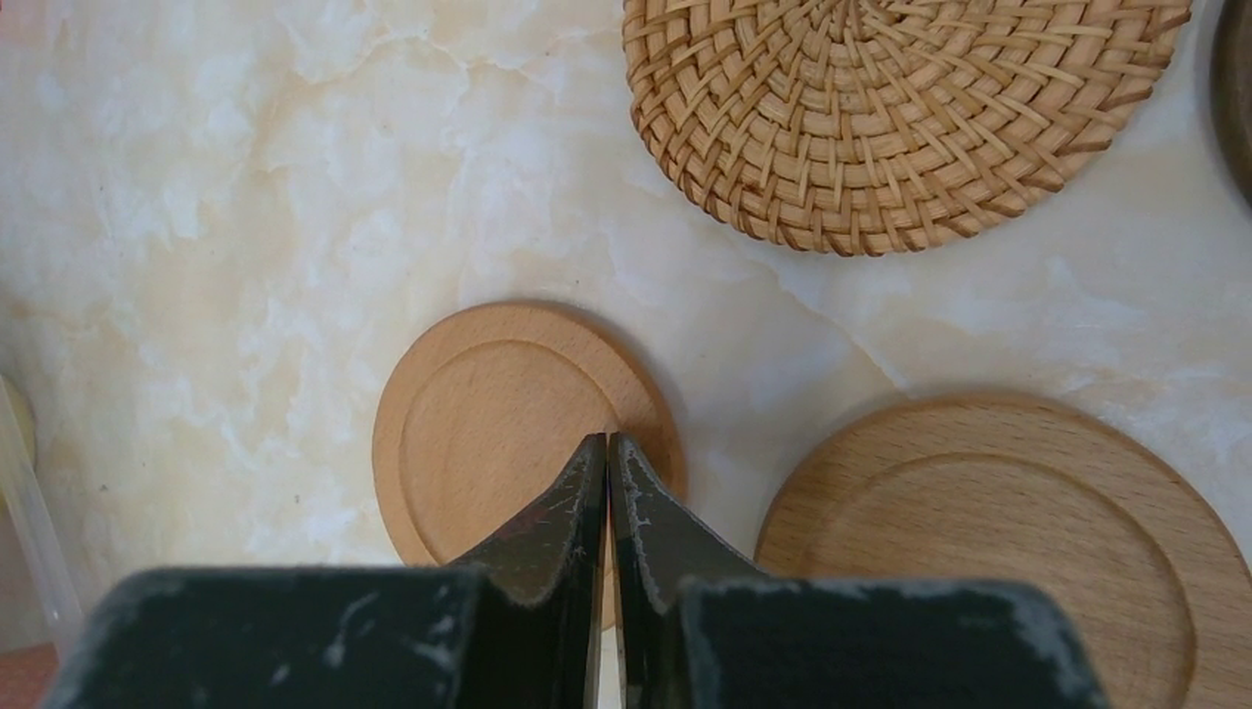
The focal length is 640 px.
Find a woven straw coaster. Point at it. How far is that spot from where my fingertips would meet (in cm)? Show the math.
Where the fingertips would meet: pixel (609, 447), depth ~ 14.9 cm
Woven straw coaster: pixel (862, 126), depth ~ 13.0 cm
Ahead = object depth - fingertip depth = 13.0 - 14.9 = -1.9 cm
Right of the fingertips ~ 5.2 cm
Down from the fingertips ~ -6.8 cm
Distance = sqrt(ahead**2 + right**2 + down**2) = sqrt((-1.9)**2 + 5.2**2 + (-6.8)**2) = 8.8 cm
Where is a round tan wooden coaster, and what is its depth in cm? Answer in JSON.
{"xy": [514, 380], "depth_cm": 16.4}
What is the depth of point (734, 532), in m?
0.151
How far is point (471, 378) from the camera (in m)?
0.168
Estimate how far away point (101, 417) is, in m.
0.235
